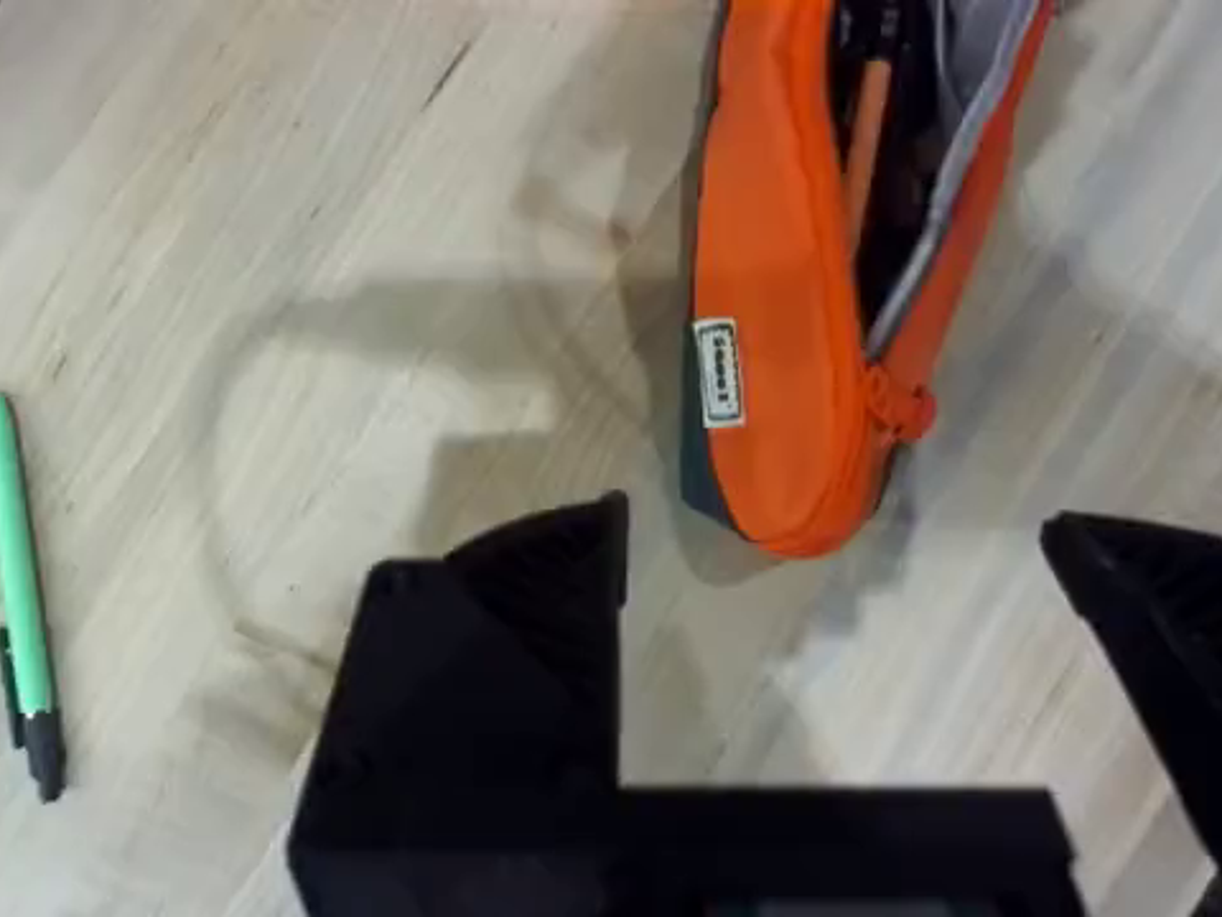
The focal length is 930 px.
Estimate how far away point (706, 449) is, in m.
0.347
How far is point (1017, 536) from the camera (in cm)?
38.5
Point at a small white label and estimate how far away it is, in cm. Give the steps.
Position in the image: (719, 329)
Edge pixels: (714, 319), (725, 425)
Span in pixels = √((725 − 714)² + (425 − 319)²) = 107 px
Actual span ≈ 3.7 cm
Distance from the camera = focal length × actual span / span in pixels = 930 × 3.7 / 107 = 32.2 cm
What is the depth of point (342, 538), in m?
0.347
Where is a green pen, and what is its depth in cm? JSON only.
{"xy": [21, 635], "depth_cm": 32.4}
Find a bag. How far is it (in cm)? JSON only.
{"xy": [821, 322], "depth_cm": 28.2}
